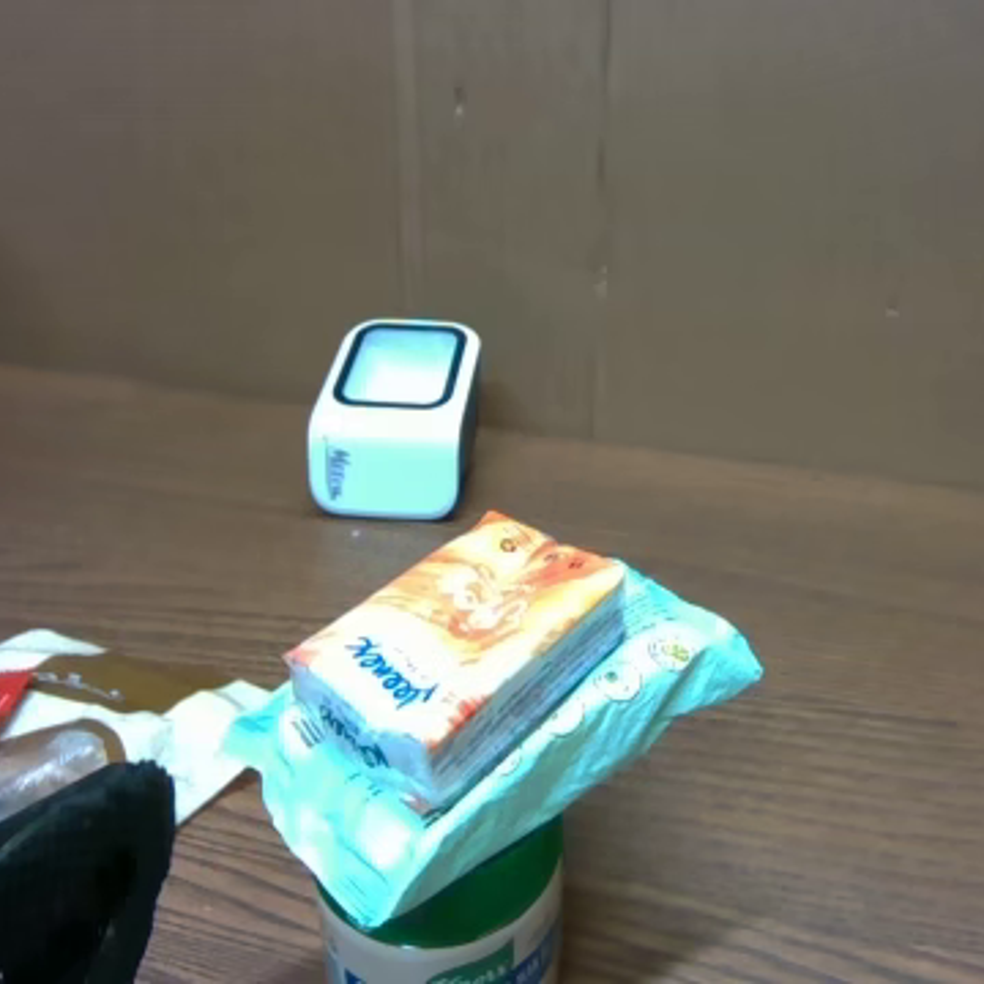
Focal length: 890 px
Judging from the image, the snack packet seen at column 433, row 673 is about 3 in long.
